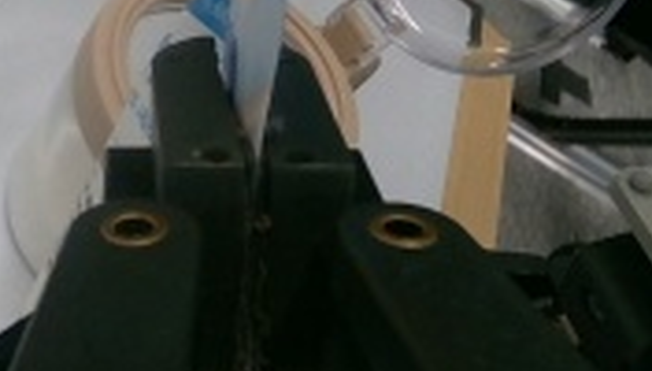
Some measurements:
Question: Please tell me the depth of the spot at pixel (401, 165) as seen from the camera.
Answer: Approx. 0.379m

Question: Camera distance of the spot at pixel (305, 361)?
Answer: Approx. 0.091m

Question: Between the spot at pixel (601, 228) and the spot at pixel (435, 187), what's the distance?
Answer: Approx. 1.227m

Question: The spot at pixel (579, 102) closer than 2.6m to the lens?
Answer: Yes

